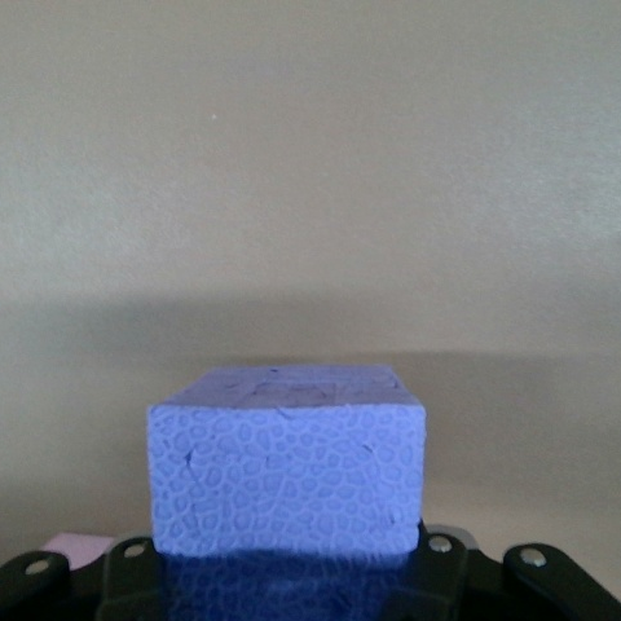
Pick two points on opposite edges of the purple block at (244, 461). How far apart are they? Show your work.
True size ~ 5.9 cm
Edge pixels: (149, 461), (422, 461)
Apparent size = 422 - 149 = 273 px
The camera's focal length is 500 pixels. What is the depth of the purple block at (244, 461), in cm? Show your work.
Distance = focal length * true size / apparent size = 500 * 5.9 / 273 = 10.8 cm
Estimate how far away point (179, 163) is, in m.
0.231
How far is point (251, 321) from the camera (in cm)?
23.5
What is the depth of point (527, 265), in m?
0.218
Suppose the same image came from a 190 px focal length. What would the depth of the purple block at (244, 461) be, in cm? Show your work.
Distance = focal length * true size / apparent size = 190 * 5.9 / 273 = 4.1 cm
